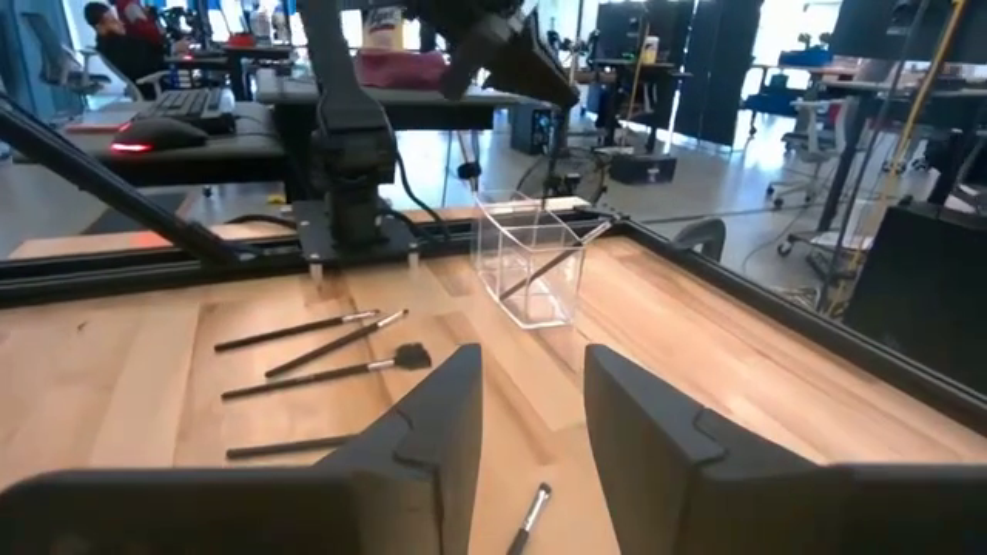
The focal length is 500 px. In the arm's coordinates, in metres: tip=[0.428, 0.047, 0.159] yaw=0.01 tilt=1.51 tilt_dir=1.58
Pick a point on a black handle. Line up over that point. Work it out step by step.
Black handle: pixel (358, 369)
Where the gripper would land: below the image
Offset right in the image ≈ -0.107 m
Offset up in the image ≈ 0.235 m
Image right, in the arm's axes = (cos(yaw), sin(yaw)) = (cos(0.01), sin(0.01)) = (1.000, 0.010)
Image up, in the arm's axes = (-sin(yaw), cos(yaw)) = (-0.010, 1.000)
Move = offset right × image right + offset up × image up = -0.107 × (1.000, 0.010) + 0.235 × (-0.010, 1.000) = (-0.109, 0.234) m
New position = tip + move = (0.428, 0.047) + (-0.109, 0.234) = (0.319, 0.281) m
Length of the move = √((-0.109)² + 0.234²) = 0.258 m
Lined up before moving (within 0.02 m)? 0.258 ≥ 0.02, so no
